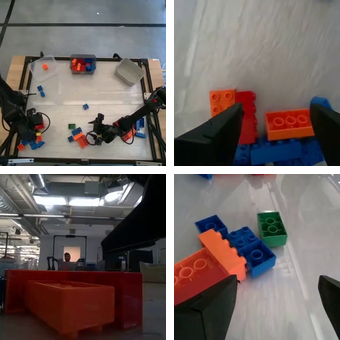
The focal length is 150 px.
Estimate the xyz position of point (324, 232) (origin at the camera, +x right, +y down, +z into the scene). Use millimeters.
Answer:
(102, -37, 222)

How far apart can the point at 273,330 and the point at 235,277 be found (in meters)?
0.077

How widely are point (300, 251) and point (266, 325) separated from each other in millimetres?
105

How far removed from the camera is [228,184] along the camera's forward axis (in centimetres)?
30.4

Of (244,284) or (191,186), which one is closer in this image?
(244,284)

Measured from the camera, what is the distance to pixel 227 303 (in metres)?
0.084

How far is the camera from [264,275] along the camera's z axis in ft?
0.583

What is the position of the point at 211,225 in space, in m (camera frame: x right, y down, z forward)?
(-0.060, -0.041, 0.199)

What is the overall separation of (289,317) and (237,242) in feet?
0.330

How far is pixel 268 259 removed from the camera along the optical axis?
0.564 feet

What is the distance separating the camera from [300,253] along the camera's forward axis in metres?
0.197

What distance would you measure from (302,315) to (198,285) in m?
0.105

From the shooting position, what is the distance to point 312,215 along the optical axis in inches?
9.68

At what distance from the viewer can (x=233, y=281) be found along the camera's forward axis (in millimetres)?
92

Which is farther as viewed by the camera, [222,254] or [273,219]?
[273,219]

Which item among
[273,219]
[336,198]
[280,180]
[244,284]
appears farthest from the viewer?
[280,180]

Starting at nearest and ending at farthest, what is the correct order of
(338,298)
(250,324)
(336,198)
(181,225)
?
(338,298) → (250,324) → (181,225) → (336,198)

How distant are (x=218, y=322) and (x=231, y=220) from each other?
188 millimetres

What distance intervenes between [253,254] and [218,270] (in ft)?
0.148

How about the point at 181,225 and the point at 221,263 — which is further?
the point at 181,225

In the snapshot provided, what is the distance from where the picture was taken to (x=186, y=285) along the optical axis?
137 mm

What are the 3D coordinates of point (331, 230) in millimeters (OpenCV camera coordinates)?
(115, -41, 224)

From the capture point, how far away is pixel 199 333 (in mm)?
56
